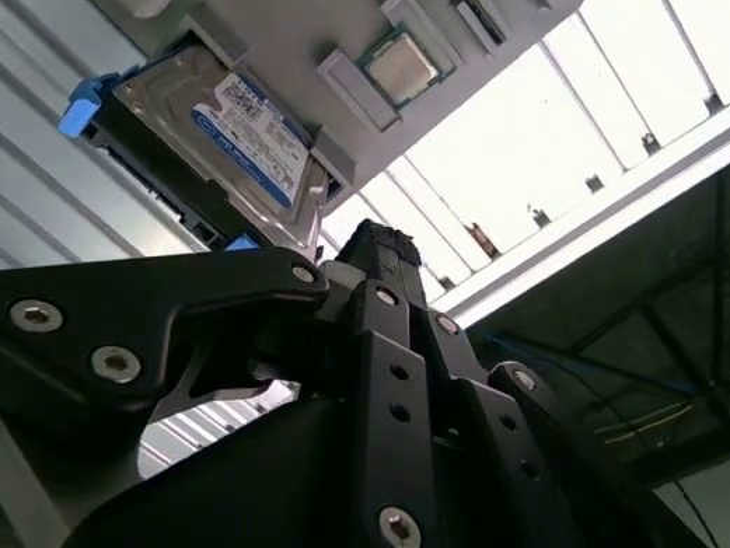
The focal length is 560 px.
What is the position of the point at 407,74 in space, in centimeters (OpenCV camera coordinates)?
(2.4, -11.4, 32.2)

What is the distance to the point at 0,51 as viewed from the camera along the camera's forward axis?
0.33m

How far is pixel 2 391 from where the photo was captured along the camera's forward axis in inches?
2.65

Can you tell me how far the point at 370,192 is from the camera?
1.242 ft

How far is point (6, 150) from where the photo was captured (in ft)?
1.20

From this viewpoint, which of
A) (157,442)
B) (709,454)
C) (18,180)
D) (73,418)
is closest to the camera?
(73,418)

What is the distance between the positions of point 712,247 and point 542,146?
1.17 m

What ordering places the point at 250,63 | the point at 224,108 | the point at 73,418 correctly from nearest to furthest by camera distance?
the point at 73,418 → the point at 224,108 → the point at 250,63

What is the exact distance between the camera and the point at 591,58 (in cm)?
33.4

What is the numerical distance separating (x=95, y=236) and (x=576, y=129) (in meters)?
0.34

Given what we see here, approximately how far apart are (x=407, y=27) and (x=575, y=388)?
4.587 feet

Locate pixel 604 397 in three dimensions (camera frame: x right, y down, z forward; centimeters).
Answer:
(65.1, 33.6, 152.3)

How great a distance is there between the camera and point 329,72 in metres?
0.32

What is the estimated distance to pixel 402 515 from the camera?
6.5 cm

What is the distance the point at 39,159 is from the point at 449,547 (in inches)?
15.49

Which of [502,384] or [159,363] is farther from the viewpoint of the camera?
[502,384]

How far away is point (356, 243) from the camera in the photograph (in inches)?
6.26

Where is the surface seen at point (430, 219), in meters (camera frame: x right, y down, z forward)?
(0.045, -0.038, 0.390)

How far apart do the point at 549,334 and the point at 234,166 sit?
4.341 ft

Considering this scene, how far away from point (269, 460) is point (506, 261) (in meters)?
0.35

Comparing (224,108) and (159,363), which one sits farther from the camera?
(224,108)

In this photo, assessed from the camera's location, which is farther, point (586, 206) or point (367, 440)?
point (586, 206)

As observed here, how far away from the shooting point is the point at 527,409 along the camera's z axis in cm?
11.0
